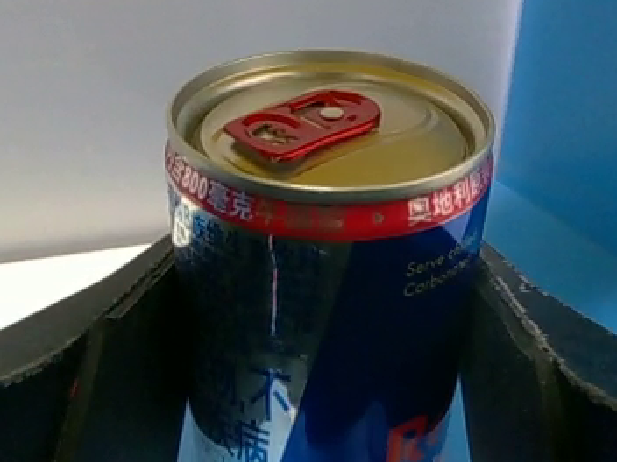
Estimate the distance that separates the can located at (326, 282) and point (288, 412). Give it in inches. Just the number.

1.0

Please compute the straight-line distance between point (102, 111) and point (156, 34). Give it in inches. Just the number.

1.6

In this picture, how far from the camera is point (232, 448)? Give it in inches. Just the number.

5.0

distance camera the can located at (326, 282)
Give it in inches. Just the number.

4.0

How much farther from the viewer is point (174, 438) than point (23, 349)? Give it in inches. Just the number.

1.6

How far is it from point (23, 349) over to point (174, 438)? Give it in inches. Just the number.

1.9

